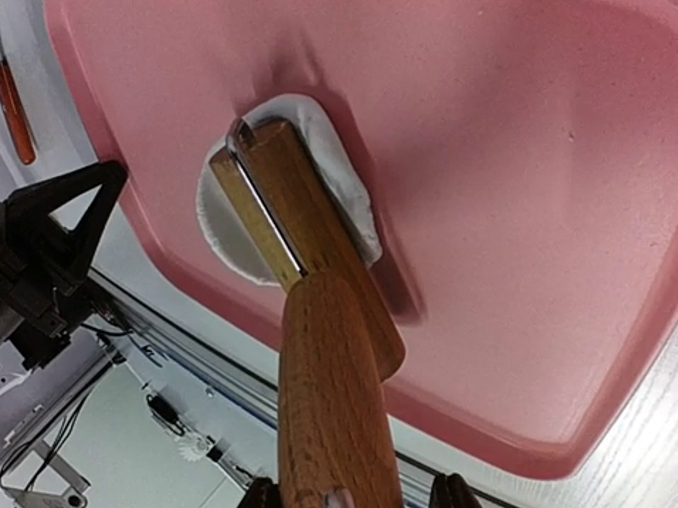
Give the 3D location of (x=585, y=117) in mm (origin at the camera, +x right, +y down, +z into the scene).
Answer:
(58, -33, 103)

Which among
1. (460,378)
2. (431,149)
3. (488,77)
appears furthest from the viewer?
(460,378)

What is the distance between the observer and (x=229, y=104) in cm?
18.4

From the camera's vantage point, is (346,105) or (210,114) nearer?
(346,105)

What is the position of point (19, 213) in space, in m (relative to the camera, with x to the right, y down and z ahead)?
(-0.192, -0.023, 0.251)

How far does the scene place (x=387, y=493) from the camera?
8.2cm

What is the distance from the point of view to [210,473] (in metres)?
1.799

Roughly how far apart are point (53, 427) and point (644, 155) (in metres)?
1.029

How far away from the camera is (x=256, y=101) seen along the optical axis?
17.3 centimetres

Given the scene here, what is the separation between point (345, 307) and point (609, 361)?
3.76 inches

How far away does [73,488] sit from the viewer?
83.2cm

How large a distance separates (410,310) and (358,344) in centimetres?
8.6

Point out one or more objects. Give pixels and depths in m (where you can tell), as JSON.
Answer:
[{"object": "roller", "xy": [299, 212], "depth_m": 0.141}, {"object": "dough", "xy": [229, 224]}]

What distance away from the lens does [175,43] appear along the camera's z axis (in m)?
0.180

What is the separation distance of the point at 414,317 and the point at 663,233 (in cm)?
11.1

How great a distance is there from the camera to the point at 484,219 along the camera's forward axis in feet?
0.469

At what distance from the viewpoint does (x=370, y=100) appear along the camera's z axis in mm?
140

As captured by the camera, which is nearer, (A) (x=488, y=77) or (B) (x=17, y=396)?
(A) (x=488, y=77)
